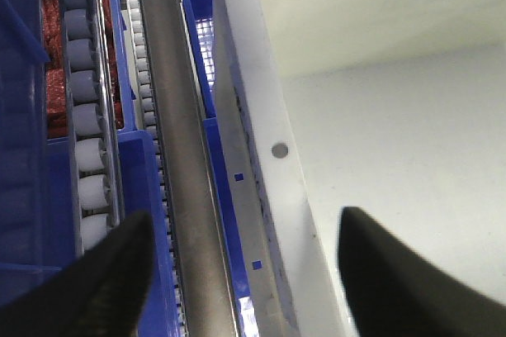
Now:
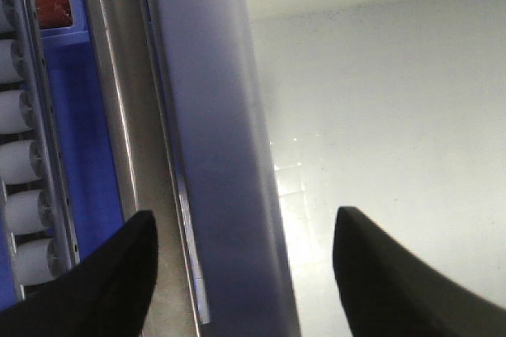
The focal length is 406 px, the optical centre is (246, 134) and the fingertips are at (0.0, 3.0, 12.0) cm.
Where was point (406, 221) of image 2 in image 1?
[410, 232]
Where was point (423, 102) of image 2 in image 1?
[409, 134]
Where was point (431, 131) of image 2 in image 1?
[420, 157]
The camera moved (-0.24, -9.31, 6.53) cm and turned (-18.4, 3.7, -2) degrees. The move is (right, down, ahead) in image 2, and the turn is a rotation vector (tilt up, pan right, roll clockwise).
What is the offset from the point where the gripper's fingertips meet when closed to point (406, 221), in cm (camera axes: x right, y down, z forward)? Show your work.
In image 1: (410, 232)
Lens distortion: small
Corrected for the turn = (410, 232) rotated by (18.4, -3.7, 2) degrees = (375, 104)
Shift in y = 104 - 221 = -117 px
Pixels from centre = 104 - 134 = -30 px
Depth = (focal length × move down - pixels from centre × move ahead) / shift = (406 × (-9.31) - (-30) × 6.53) / (-117) = (-3779.86 - (-195.9)) / (-117) = -3583.96 / (-117) = 30.6 cm
Right of the camera ≈ 11.9 cm
Down from the camera ≈ 6.5 cm
Offset = (right, down, depth) - fingertips = (11.9, 6.5, 30.6) - (0.0, 3.0, 12.0) = (11.9, 3.5, 18.6) cm
Between the fingers? no
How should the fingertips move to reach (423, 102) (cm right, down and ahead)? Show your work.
In image 1: (409, 134)
Lens distortion: small
Corrected for the turn = (409, 134) rotated by (18.4, -3.7, 2) degrees = (389, 6)
Shift in y = 6 - 102 = -96 px
Pixels from centre = 6 - 134 = -128 px
Depth = (focal length × move down - pixels from centre × move ahead) / shift = (406 × (-9.31) - (-128) × 6.53) / (-96) = (-3779.86 - (-835.84)) / (-96) = -2944.02 / (-96) = 30.7 cm
Right of the camera ≈ 13.2 cm
Down from the camera ≈ -2.5 cm
Offset = (right, down, depth) - fingertips = (13.2, -2.5, 30.7) - (0.0, 3.0, 12.0) = (13.2, -5.5, 18.7) cm
Between the fingers? no
